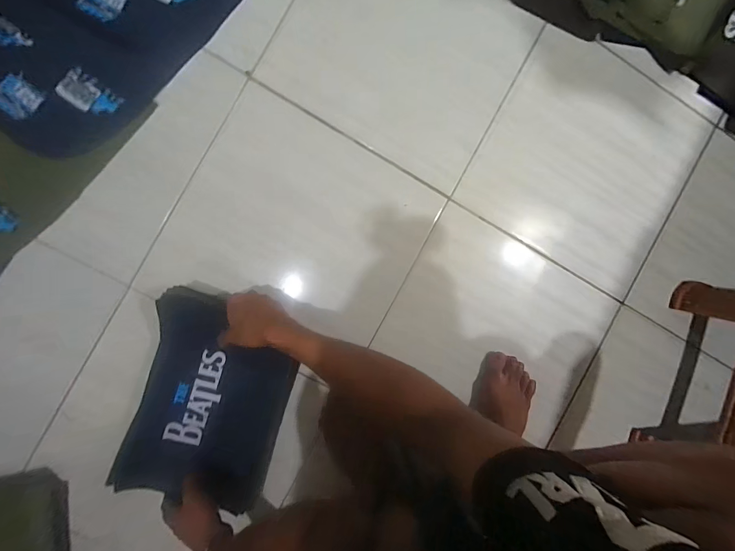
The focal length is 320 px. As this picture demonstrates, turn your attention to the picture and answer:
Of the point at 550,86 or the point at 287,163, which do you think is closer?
the point at 287,163

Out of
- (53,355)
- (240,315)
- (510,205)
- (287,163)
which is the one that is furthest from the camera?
(53,355)

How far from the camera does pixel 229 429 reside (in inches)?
21.76

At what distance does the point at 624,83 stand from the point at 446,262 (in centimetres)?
50.0

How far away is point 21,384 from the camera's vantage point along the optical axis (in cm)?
68.4

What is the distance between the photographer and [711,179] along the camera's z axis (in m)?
0.649

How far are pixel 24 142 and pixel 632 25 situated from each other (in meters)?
1.114

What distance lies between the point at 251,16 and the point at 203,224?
0.356 meters

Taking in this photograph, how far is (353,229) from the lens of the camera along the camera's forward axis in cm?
58.0

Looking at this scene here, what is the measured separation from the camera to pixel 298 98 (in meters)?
0.556

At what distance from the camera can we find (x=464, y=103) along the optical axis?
58.8 centimetres

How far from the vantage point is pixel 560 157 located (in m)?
0.627

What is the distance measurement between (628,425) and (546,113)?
63.5 centimetres

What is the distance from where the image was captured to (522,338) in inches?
24.16

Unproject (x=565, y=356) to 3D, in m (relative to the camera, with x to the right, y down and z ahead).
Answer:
(0.386, 0.158, 0.626)

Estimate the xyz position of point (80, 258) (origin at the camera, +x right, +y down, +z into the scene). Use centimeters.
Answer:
(-49.0, -2.9, 54.8)

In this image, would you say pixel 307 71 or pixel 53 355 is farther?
pixel 53 355

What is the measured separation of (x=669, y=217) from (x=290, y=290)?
766 millimetres

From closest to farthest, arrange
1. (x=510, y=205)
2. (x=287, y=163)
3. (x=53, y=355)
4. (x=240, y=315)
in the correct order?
(x=240, y=315) → (x=287, y=163) → (x=510, y=205) → (x=53, y=355)

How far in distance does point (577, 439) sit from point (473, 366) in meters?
0.259

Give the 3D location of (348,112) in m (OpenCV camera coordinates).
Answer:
(-0.033, -0.287, 0.565)

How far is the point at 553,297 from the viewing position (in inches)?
24.22

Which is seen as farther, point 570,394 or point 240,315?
point 570,394
